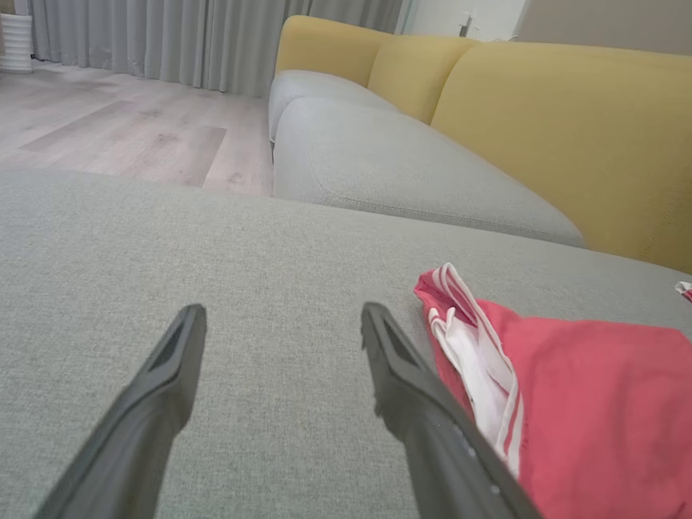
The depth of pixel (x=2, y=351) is 18.1 cm.
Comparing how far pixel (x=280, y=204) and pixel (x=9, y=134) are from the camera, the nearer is pixel (x=280, y=204).
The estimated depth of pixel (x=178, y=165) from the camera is 155.9 cm.
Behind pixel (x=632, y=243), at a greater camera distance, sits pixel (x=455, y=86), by 75.7 cm.
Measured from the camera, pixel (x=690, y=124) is 72.7 cm away.
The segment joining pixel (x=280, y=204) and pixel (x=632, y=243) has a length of 68.2 cm.
